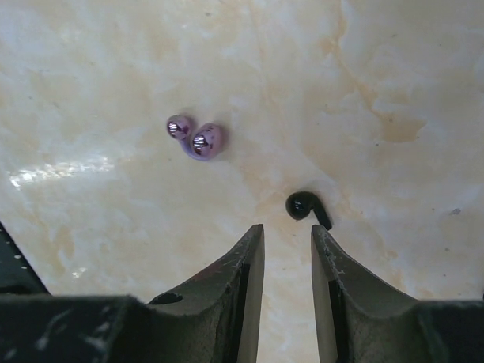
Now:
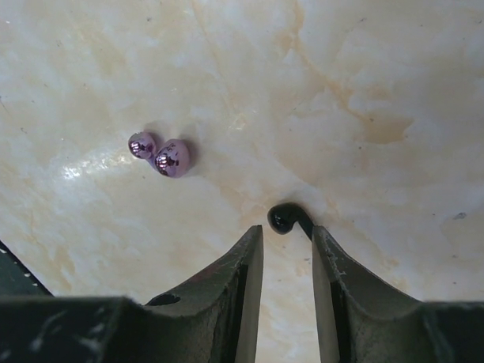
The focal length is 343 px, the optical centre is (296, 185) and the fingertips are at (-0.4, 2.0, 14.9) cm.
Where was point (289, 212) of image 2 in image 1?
[307, 199]
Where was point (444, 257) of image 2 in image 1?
[437, 250]
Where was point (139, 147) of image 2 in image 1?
[176, 128]
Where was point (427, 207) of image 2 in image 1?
[428, 202]
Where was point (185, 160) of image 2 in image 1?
[217, 143]
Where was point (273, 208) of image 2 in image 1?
[292, 195]
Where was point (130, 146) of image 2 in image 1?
[167, 126]
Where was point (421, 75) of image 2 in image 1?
[436, 86]
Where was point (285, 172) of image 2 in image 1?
[307, 162]
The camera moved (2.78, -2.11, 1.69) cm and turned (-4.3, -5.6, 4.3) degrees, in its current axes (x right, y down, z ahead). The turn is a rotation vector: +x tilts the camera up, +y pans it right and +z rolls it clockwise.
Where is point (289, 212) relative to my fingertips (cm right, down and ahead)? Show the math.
In image 1: (307, 199)
Lens distortion: small
Without the rotation = (307, 199) rotated by (4.3, 5.6, -4.3) degrees = (341, 171)
Disparity in x = 341 - 289 = 52 px
Pixels from centre = 341 - 296 = 45 px
Depth = (focal length × move right - pixels from centre × move ahead) / disparity = (343 × 2.78 - 45 × 1.69) / 52 = (953.54 - 76.05) / 52 = 877.49 / 52 = 16.9 cm
Right of the camera = (x - centre x) × depth / focal length = (289 - 296) × 16.9 / 343 = -0.3 cm
Down from the camera = (y - centre y) × depth / focal length = (212 - 185) × 16.9 / 343 = 1.3 cm
Offset = (right, down, depth) - fingertips = (-0.3, 1.3, 16.9) - (-0.4, 2.0, 14.9) = (0.1, -0.7, 2.0) cm
Would the fingertips close on that exact spot? no
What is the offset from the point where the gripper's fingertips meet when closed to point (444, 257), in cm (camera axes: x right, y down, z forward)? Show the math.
In image 1: (437, 250)
Lens distortion: small
Without the rotation = (437, 250) rotated by (4.3, 5.6, -4.3) degrees = (480, 214)
Disparity in y = 214 - 257 = -43 px
Pixels from centre = 214 - 185 = 29 px
Depth = (focal length × move down - pixels from centre × move ahead) / disparity = (343 × (-2.11) - 29 × 1.69) / (-43) = (-723.73 - 49.01) / (-43) = -772.74 / (-43) = 18.0 cm
Right of the camera = (x - centre x) × depth / focal length = (444 - 296) × 18.0 / 343 = 7.8 cm
Down from the camera = (y - centre y) × depth / focal length = (257 - 185) × 18.0 / 343 = 3.8 cm
Offset = (right, down, depth) - fingertips = (7.8, 3.8, 18.0) - (-0.4, 2.0, 14.9) = (8.2, 1.8, 3.1) cm
Would the fingertips close on that exact spot? no
